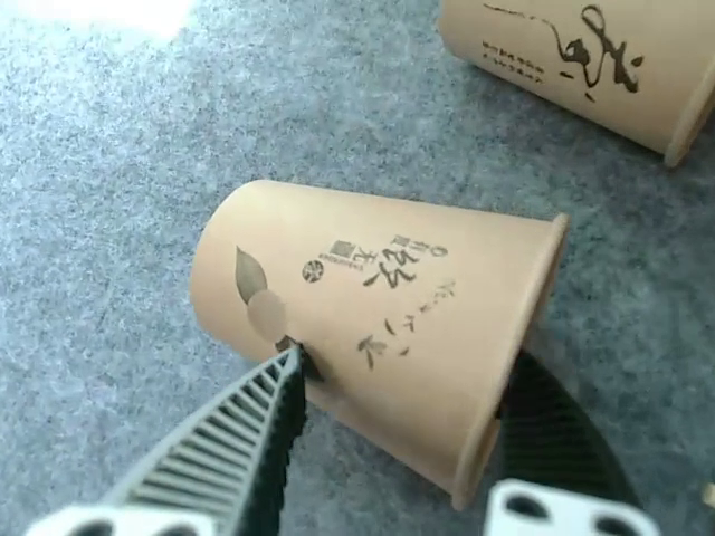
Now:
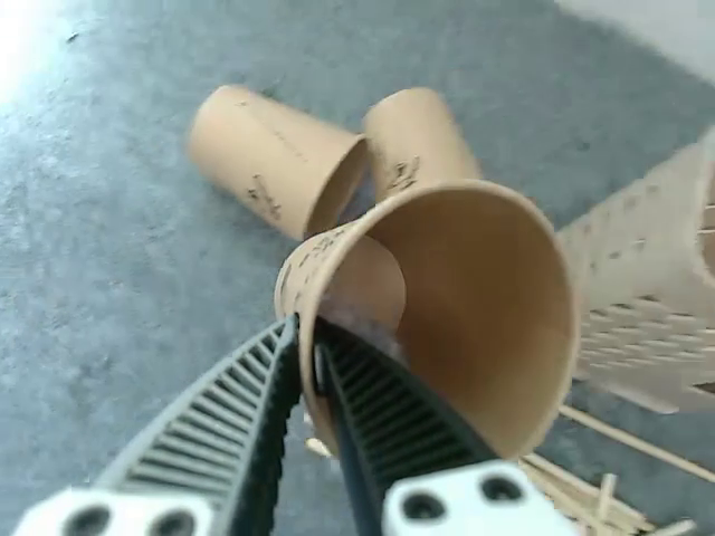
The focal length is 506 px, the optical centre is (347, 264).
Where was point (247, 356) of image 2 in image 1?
on the gripper
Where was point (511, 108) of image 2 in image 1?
out of view
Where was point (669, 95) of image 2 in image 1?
out of view
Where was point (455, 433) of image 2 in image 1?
on the gripper
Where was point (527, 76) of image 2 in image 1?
out of view
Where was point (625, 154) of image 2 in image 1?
out of view
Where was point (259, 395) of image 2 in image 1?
on the gripper
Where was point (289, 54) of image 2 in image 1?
out of view
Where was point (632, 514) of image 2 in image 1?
out of view
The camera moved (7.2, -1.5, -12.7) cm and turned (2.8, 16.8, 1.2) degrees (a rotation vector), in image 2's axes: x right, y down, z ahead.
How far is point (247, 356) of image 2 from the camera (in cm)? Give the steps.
In image 1: it moves with the camera, so can't triangulate
Estimated depth ≈ 11.3 cm
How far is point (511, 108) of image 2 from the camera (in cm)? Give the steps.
In image 1: out of view, so can't triangulate
Estimated depth ≈ 36.6 cm
